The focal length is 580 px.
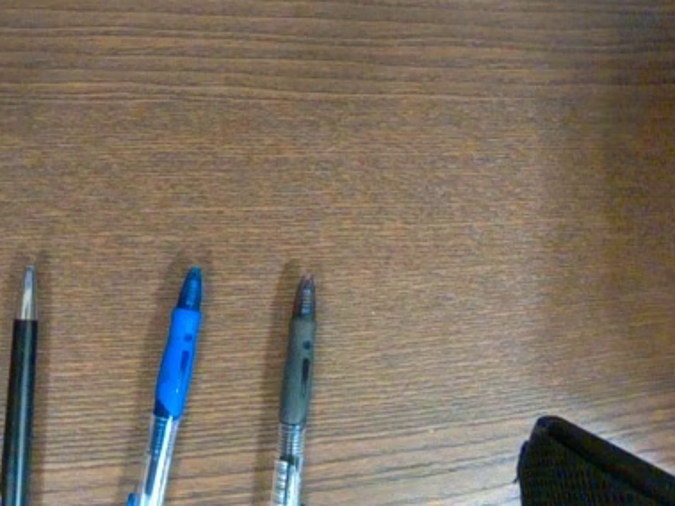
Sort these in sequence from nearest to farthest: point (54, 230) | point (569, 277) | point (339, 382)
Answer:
point (54, 230) < point (339, 382) < point (569, 277)

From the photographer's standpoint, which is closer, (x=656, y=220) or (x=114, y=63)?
(x=114, y=63)

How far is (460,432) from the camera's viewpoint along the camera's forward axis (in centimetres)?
24.7

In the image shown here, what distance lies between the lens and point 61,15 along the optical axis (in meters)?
0.219

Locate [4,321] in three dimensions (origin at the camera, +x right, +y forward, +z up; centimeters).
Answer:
(-12.8, 20.7, -2.7)

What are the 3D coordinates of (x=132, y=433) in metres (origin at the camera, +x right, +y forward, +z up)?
(-0.079, 0.215, -0.070)

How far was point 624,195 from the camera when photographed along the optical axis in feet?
0.889

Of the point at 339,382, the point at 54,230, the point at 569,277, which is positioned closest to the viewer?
the point at 54,230

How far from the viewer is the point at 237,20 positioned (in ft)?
0.774

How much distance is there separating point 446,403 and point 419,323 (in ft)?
0.113

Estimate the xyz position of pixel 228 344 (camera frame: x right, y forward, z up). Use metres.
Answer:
(-0.043, 0.226, -0.036)

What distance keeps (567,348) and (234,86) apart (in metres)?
0.178

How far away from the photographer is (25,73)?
0.214 m

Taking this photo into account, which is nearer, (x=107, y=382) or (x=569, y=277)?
(x=107, y=382)

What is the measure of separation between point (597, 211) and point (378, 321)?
109mm

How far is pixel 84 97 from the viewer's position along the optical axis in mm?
219

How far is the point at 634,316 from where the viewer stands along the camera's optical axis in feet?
0.880

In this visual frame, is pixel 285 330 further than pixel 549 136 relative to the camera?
No

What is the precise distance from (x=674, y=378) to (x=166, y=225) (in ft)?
0.739

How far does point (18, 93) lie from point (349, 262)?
0.491 ft

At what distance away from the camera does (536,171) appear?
0.860 feet

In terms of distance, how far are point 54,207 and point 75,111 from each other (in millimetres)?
40

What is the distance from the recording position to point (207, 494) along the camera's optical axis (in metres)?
0.221
